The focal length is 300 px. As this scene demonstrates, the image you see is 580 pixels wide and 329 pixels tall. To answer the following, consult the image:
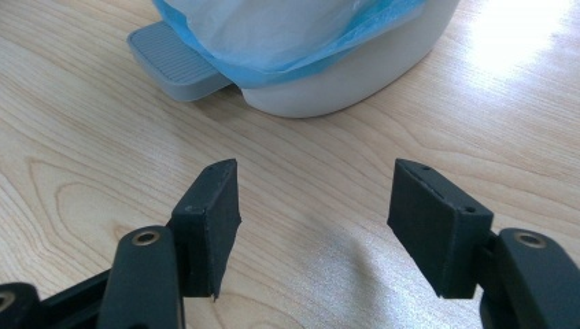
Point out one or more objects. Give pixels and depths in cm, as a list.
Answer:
- blue liner (287, 26): 11.3 cm
- ribbed grey foot pedal (173, 62): 15.5 cm

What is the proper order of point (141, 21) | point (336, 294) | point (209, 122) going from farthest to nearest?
point (141, 21) → point (209, 122) → point (336, 294)

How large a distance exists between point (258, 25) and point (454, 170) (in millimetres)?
117

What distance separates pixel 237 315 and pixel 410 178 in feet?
0.271

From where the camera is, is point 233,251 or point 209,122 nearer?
point 233,251

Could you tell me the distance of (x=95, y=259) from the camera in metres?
0.128

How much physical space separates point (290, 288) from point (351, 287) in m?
0.025

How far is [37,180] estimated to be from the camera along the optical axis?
0.499 ft

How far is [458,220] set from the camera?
0.068m

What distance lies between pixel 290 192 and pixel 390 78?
3.68 inches

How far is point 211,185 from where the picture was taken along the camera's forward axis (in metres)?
0.080

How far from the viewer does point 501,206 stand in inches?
5.50

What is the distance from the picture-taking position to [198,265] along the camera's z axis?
70mm

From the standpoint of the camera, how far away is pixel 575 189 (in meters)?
0.144

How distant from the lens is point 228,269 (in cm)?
12.5

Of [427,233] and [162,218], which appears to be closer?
[427,233]

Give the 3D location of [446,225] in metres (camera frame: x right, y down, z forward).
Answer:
(0.038, 0.015, 0.072)

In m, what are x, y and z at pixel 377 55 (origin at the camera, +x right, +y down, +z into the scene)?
(0.044, -0.055, 0.149)
